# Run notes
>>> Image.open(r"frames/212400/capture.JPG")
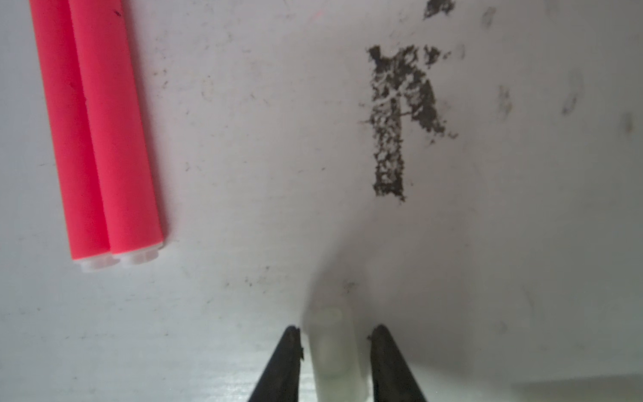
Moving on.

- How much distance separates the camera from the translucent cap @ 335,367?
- 10.6 centimetres
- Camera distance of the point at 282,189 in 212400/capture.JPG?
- 10.2 centimetres
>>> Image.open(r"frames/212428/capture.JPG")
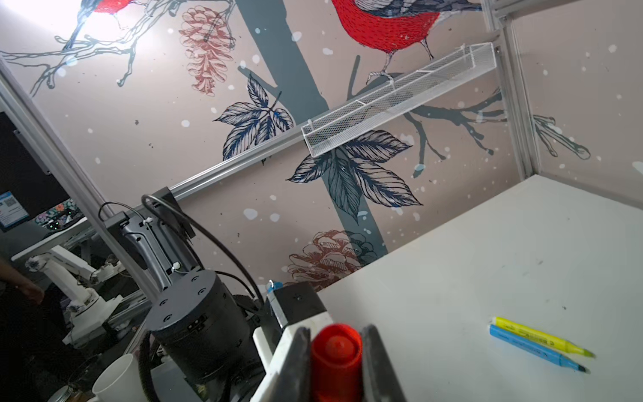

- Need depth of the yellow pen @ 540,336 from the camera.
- 42.5 centimetres
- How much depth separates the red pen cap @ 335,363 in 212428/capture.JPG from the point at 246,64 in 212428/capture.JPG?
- 55.8 centimetres
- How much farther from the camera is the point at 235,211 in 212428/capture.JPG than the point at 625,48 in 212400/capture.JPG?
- 66.5 centimetres
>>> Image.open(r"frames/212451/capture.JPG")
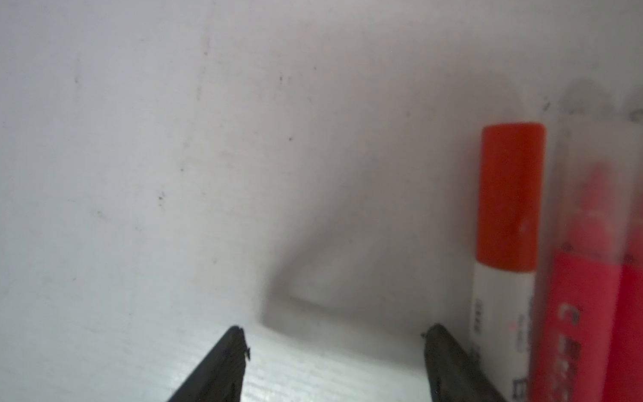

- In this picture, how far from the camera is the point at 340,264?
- 10.2 centimetres
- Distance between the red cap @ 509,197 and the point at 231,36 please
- 10.1 centimetres
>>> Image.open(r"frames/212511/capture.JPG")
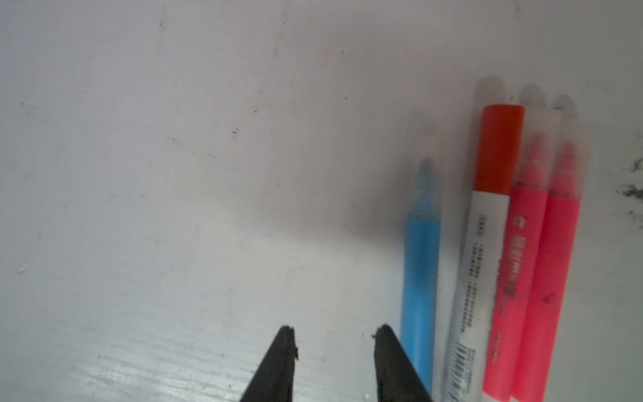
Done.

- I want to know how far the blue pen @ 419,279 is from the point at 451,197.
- 4.1 centimetres
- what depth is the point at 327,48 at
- 13.1 centimetres
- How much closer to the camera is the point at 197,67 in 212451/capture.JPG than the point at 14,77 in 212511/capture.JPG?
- 2.7 centimetres
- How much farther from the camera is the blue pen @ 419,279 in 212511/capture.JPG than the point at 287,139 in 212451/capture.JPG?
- 3.6 centimetres
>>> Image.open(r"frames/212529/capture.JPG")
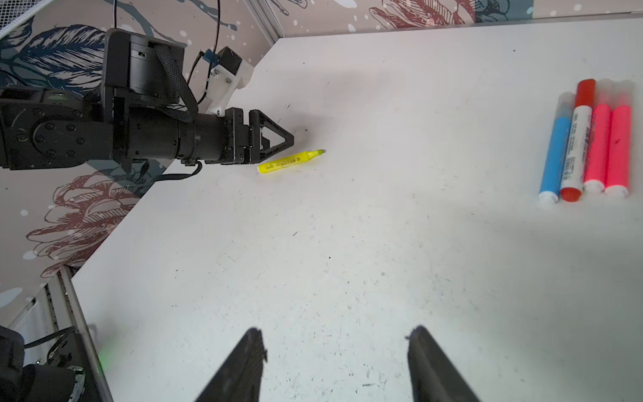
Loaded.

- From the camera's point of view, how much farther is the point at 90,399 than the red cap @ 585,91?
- 12.9 centimetres
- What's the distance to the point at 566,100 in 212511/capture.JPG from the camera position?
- 13.6 centimetres
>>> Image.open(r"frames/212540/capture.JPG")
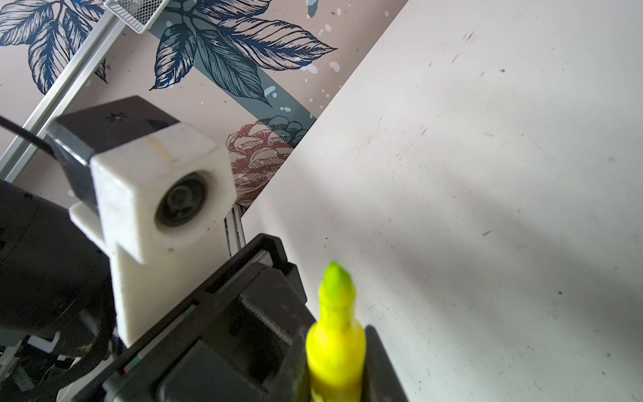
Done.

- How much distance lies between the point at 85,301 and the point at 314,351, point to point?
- 14.5 centimetres
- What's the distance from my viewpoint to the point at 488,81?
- 32.9 centimetres
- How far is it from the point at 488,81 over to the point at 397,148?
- 13.4 centimetres
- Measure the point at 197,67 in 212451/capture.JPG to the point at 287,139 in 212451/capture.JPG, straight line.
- 4.0 centimetres
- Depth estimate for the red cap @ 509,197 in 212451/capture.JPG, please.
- 7.8 centimetres
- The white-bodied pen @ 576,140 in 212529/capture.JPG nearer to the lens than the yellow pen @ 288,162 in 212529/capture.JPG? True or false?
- true
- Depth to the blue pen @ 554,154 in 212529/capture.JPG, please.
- 28.0 centimetres
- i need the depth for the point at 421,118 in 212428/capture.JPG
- 72.5 centimetres
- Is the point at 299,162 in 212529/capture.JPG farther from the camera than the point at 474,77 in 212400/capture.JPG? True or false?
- true
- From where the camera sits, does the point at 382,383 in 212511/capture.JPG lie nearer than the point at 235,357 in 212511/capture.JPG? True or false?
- true
